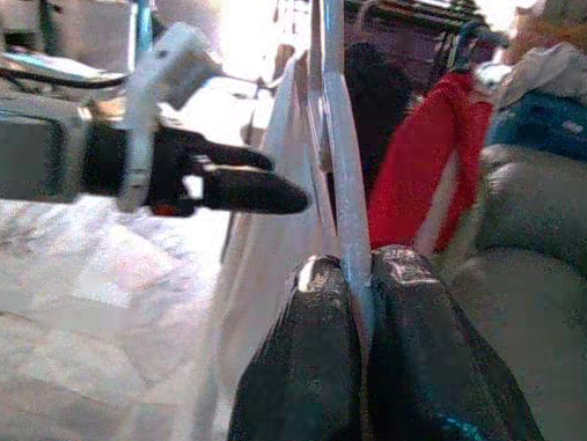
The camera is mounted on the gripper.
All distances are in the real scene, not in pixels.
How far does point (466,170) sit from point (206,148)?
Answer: Point (206,148) and point (466,170) sit about 0.671 m from each other.
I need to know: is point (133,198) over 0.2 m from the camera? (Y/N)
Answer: Y
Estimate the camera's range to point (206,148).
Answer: From the viewpoint of this photo, point (206,148) is 0.306 m away.
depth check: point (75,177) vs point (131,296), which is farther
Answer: Between point (75,177) and point (131,296), the one lying at greater depth is point (131,296).
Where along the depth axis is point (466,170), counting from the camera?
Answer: The distance between the lens and point (466,170) is 0.858 m.
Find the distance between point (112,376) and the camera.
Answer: Measured from the camera, point (112,376) is 1.005 m away.
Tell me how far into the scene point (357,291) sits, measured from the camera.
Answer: From the viewpoint of this photo, point (357,291) is 0.079 m away.
